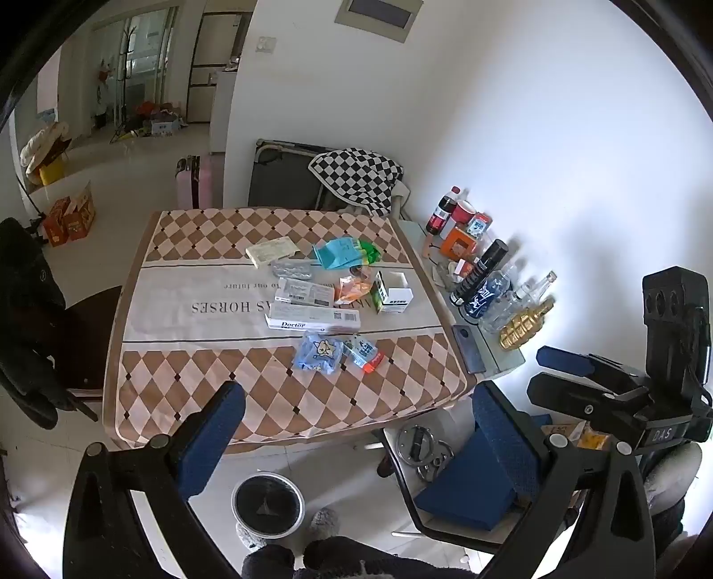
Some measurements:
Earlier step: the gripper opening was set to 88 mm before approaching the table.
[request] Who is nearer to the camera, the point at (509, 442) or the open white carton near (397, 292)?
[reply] point at (509, 442)
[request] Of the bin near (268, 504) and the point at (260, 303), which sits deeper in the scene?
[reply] bin near (268, 504)
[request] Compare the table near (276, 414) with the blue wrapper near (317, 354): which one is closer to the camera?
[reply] table
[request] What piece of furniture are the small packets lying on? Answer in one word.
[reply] Table
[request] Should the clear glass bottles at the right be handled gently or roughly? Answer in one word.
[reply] Gently
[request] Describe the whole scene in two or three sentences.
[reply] A table with a brown and cream diamond-patterned cloth stands in a white-walled room, with small boxes and colourful packets gathered on it. Bottles and other containers are crowded on a surface to the right. Black robot arms with blue pads reach in from the bottom and right side.
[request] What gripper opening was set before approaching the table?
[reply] The gripper opening was set to 88 mm.
